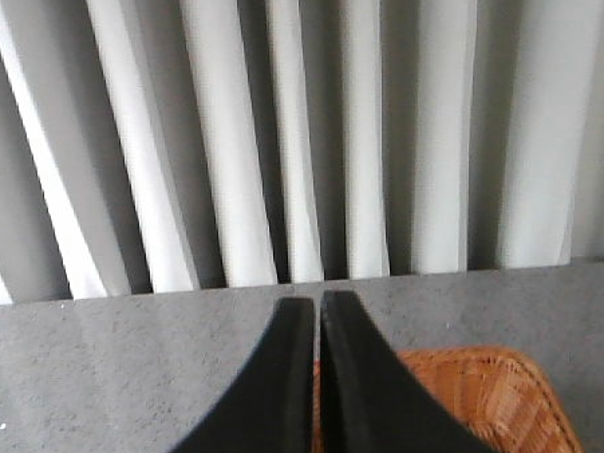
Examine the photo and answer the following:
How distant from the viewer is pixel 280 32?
2.068 feet

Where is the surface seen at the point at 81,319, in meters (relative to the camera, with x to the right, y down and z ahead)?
(-0.252, 0.105, 0.777)

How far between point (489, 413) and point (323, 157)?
317 mm

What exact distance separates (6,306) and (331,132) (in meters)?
0.438

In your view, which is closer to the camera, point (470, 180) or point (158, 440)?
point (158, 440)

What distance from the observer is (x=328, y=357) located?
0.329ft

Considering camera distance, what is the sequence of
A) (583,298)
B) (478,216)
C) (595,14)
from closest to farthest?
(595,14) < (583,298) < (478,216)

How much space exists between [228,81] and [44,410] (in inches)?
14.41

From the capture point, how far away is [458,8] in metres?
0.613

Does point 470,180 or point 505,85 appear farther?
point 470,180

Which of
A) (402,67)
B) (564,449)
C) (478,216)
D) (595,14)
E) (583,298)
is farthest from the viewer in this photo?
(478,216)

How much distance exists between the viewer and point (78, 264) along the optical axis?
0.778 m

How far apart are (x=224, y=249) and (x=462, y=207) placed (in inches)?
11.22

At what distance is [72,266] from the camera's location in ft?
2.560

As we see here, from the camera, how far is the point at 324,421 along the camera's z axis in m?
0.104

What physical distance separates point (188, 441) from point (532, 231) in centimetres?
75.2

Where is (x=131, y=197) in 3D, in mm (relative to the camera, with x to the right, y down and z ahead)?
(-199, -34, 778)

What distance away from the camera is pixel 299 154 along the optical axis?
0.708 m

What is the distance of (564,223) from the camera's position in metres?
0.749

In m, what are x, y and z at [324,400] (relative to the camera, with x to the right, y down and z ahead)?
(0.004, 0.027, 0.106)

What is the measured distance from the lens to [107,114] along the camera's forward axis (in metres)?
0.718

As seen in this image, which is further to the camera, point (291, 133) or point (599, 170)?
point (599, 170)

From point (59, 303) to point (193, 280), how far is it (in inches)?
6.21
